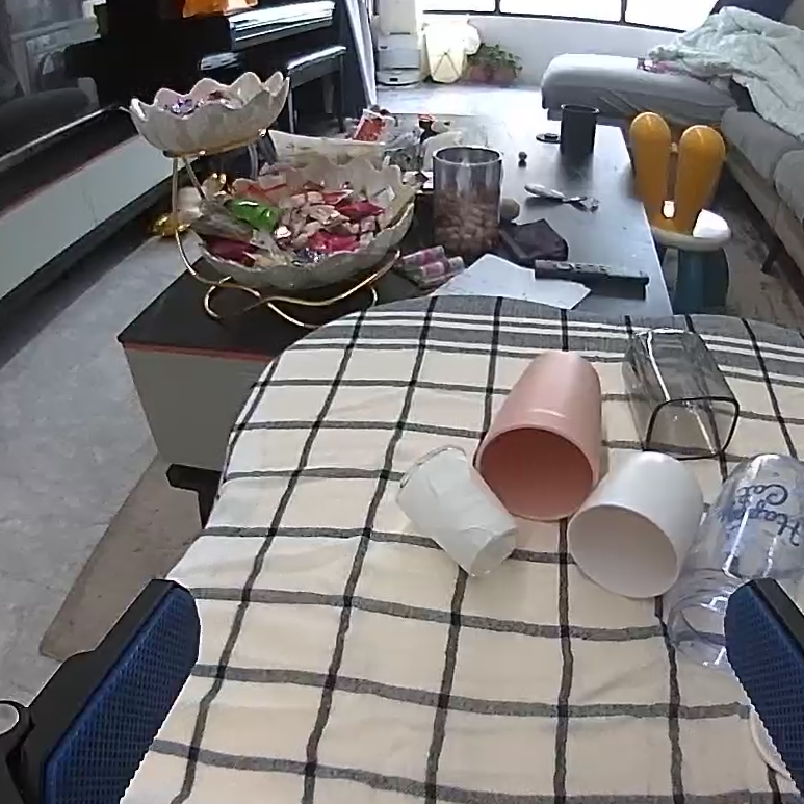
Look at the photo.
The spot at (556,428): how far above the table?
around 0.069 metres
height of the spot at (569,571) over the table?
around 0.000 metres
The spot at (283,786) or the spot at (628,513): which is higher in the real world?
the spot at (628,513)
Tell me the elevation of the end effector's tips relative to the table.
around 0.196 metres
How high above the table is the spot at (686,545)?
around 0.047 metres
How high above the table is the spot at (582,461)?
around 0.047 metres
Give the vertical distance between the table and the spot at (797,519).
around 0.064 metres
